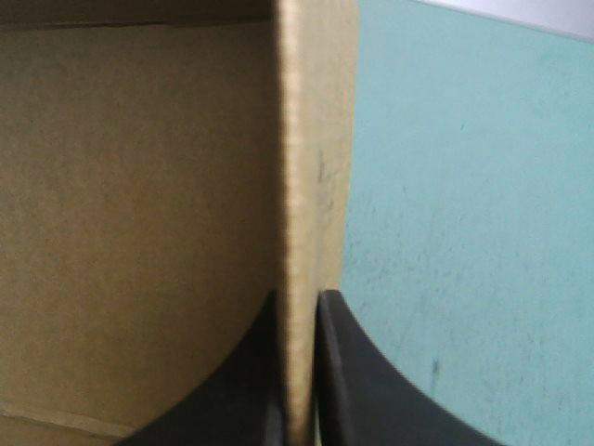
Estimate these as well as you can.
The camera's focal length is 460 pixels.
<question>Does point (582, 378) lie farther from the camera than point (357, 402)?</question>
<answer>yes</answer>
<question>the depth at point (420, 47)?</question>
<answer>44.3 cm</answer>
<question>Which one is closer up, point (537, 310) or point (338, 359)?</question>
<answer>point (338, 359)</answer>
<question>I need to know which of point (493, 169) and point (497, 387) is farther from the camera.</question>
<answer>point (493, 169)</answer>
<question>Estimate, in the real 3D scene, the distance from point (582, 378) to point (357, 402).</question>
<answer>36.7 cm</answer>
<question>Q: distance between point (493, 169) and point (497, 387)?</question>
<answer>17.9 cm</answer>
